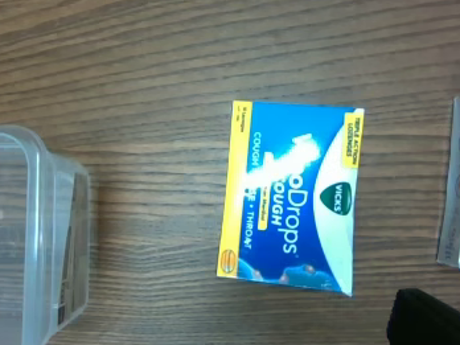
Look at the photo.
Estimate how far from the lens the box at (x=294, y=156) is.
Options: 0.18 m | 0.26 m
0.26 m
length the box at (x=294, y=156) please
Options: 0.11 m | 0.22 m | 0.06 m | 0.44 m
0.11 m
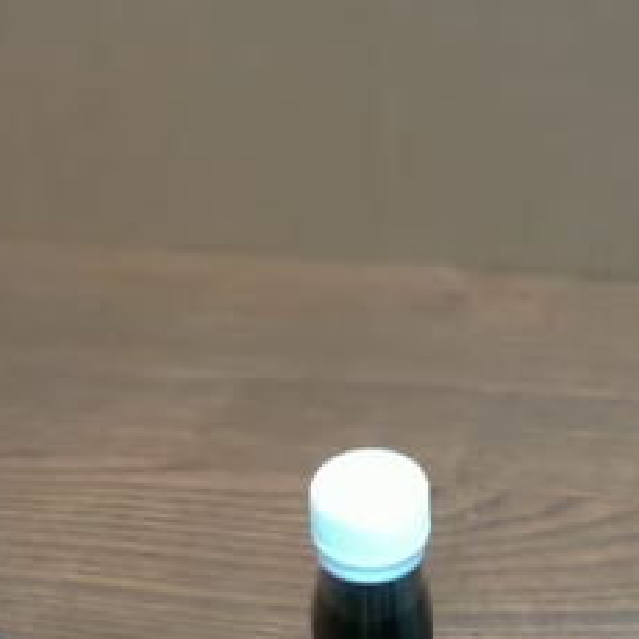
Estimate how far from the lens the white ribbed cap at (x=368, y=487) is.
Options: 0.86 m | 0.11 m | 0.22 m | 0.44 m
0.22 m
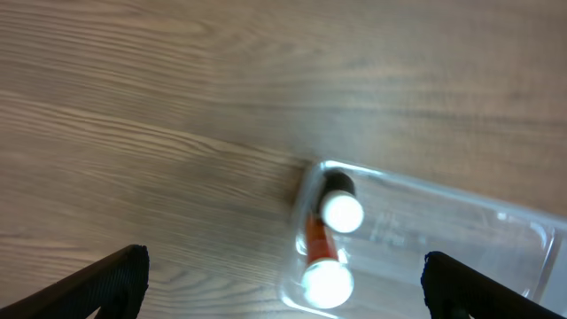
Estimate how far from the lens the white ribbed cap at (x=341, y=207) is.
Options: 0.12 m | 0.40 m | 0.22 m | 0.07 m
0.22 m
